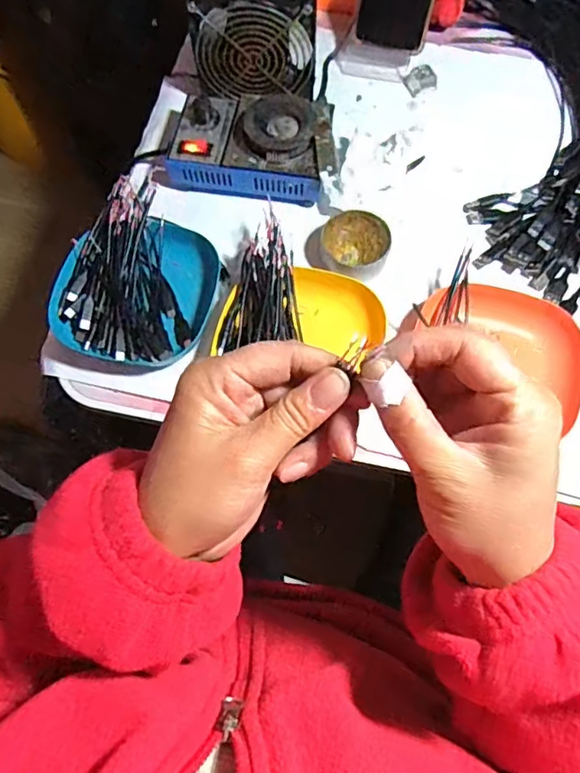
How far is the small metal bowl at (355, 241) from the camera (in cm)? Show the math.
Opposite edges: (319, 244), (391, 244)
Real span ≈ 6.7 cm
Span in pixels = 391 - 319 = 72 px
Focal length ≈ 560 px
Distance = focal length × real span / span in pixels = 560 × 6.7 / 72 = 52.1 cm
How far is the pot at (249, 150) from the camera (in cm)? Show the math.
Opposite edges: (169, 144), (336, 167)
Real span ≈ 16.4 cm
Span in pixels = √((336 - 169)² + (167 - 144)²) = 169 px
Distance = focal length × real span / span in pixels = 560 × 16.4 / 169 = 54.3 cm
